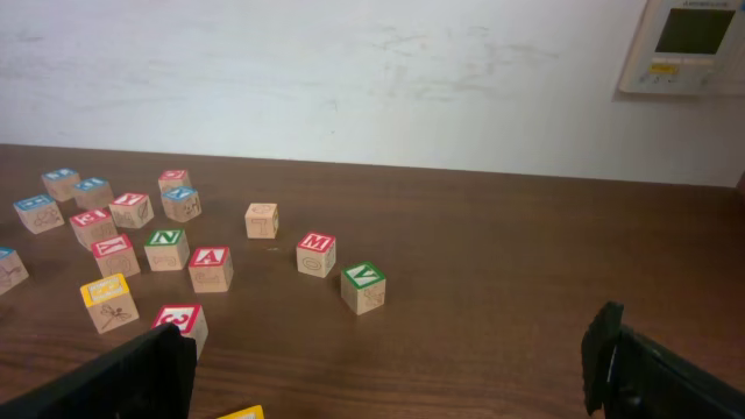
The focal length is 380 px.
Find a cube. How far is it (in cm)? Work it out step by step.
Pixel: (107, 297)
Edge pixels: (100, 280), (118, 326)
Size in pixels = √((118 − 100)² + (326 − 280)²) = 49 px
Physical size ≈ 4.1 cm
Depth = focal length × physical size ÷ size in pixels = 380 × 4.1 ÷ 49 = 31.8 cm
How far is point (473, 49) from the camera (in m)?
0.55
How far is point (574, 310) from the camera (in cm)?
35.5
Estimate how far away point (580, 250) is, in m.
0.44
